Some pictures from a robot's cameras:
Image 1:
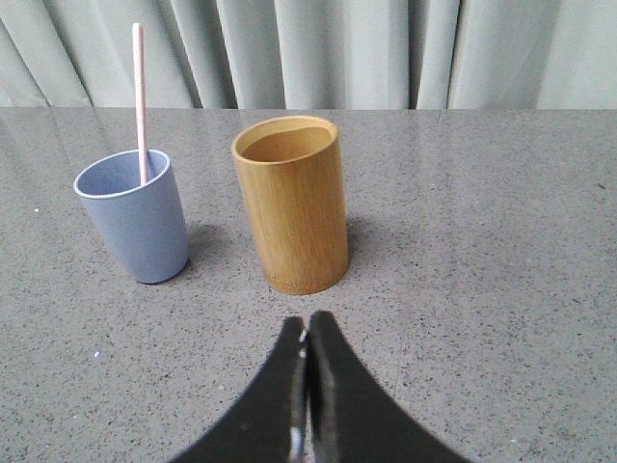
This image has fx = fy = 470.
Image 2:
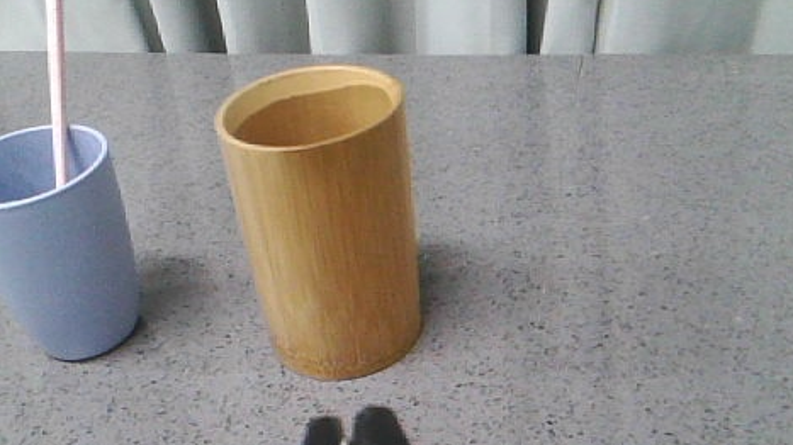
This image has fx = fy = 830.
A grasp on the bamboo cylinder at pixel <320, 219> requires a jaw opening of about 0.076 m.
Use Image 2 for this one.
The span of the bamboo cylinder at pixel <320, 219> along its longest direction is 0.148 m.
